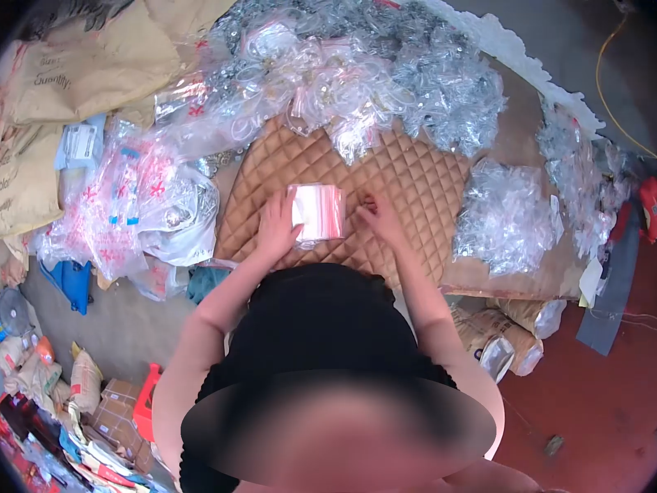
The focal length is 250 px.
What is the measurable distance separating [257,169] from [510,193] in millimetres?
724

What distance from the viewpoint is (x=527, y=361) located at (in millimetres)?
1133

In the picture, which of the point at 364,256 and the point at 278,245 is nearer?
the point at 278,245

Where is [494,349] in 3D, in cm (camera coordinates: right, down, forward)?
(105.0, 65.1, 124.7)

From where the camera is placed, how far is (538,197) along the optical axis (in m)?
0.61

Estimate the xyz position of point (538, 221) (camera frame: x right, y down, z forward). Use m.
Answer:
(0.695, -0.090, 0.621)

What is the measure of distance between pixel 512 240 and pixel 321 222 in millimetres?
606

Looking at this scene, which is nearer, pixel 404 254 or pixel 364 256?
pixel 404 254

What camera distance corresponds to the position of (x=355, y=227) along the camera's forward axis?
64.3 centimetres

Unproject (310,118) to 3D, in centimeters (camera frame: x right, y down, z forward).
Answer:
(-4.4, -30.3, 54.7)

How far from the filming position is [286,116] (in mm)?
536

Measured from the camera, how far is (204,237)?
21.72 inches

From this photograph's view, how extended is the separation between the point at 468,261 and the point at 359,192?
1.337 ft

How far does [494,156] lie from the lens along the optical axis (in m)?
0.63

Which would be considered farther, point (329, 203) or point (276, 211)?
point (329, 203)

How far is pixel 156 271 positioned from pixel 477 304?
6.992 ft

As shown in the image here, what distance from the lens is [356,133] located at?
569 mm

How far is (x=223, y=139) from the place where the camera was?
0.52 metres

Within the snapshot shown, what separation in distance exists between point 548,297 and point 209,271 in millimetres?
1594

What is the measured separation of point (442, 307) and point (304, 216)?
372mm

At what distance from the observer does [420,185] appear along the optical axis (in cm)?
65.5
